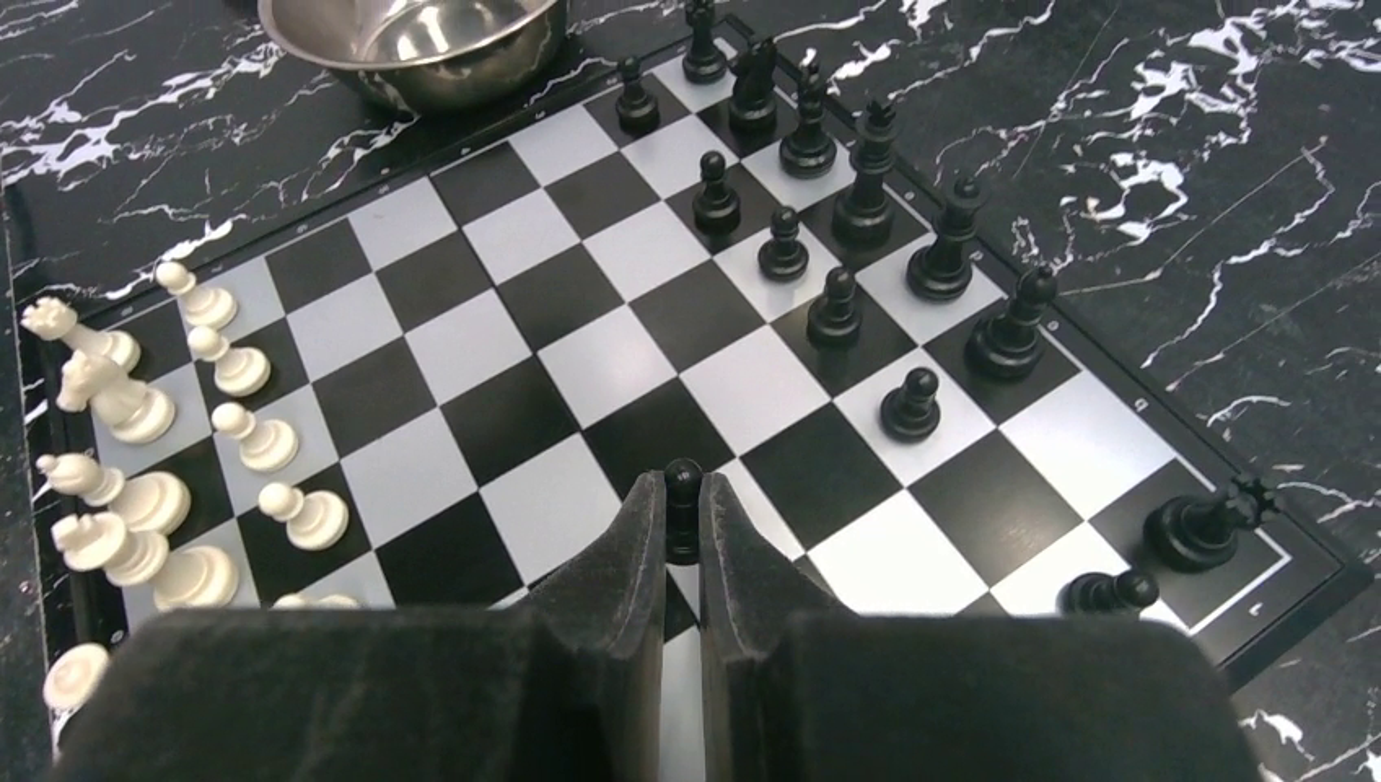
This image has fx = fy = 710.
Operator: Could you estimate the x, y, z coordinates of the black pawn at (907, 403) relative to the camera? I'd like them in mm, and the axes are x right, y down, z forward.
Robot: (55, 1, 180)
